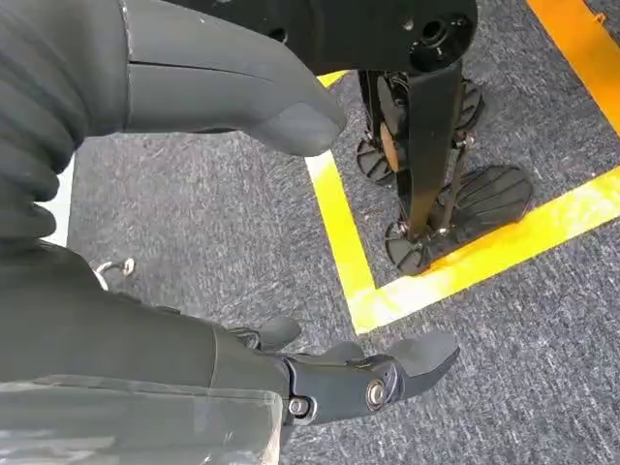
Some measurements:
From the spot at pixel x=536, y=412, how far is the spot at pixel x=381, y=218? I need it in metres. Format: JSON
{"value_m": 0.375}
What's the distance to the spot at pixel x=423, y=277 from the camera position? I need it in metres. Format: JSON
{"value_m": 0.647}
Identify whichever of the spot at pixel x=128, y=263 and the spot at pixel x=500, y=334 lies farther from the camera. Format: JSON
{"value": "spot at pixel x=128, y=263"}
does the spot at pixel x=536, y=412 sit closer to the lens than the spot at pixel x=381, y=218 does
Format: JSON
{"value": true}
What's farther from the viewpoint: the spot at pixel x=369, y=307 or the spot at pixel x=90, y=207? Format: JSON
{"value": "spot at pixel x=90, y=207"}
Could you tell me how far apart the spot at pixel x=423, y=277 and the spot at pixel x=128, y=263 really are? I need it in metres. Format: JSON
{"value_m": 0.820}
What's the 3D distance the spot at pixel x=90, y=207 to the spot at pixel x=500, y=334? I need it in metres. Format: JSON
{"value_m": 1.233}
